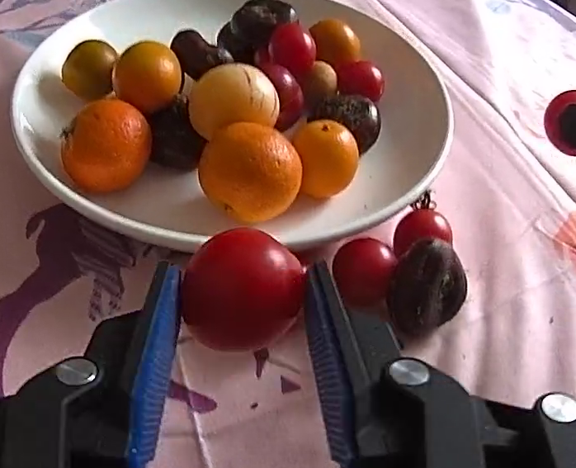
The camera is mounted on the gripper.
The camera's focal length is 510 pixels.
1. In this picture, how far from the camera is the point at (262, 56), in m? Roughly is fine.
The point at (262, 56) has a depth from the camera of 0.30m.
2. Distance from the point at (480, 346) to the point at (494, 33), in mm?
Going straight from the point at (494, 33) to the point at (480, 346) covers 321mm.
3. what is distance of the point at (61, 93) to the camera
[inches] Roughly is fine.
Along the camera's viewing axis, the point at (61, 93) is 11in out.
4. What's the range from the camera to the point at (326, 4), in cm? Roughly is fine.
The point at (326, 4) appears at a camera distance of 36cm.
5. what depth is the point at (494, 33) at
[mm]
From the lens, the point at (494, 33) is about 416mm away.
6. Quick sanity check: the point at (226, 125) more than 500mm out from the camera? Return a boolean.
false
